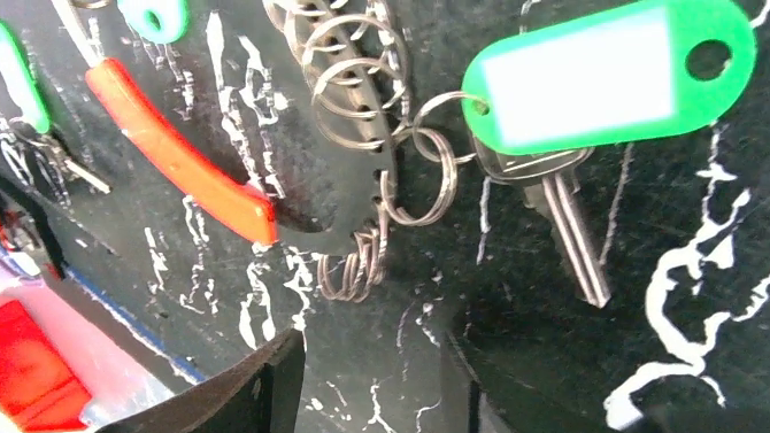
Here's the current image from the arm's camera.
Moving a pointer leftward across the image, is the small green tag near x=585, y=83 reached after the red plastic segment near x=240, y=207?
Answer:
no
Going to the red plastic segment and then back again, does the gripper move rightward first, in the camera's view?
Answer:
no
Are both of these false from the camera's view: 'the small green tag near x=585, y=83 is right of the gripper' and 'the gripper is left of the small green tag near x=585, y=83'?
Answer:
no
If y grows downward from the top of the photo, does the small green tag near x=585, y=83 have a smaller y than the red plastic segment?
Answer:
yes
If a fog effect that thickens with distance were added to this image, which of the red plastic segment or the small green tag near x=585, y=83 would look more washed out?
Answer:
the red plastic segment
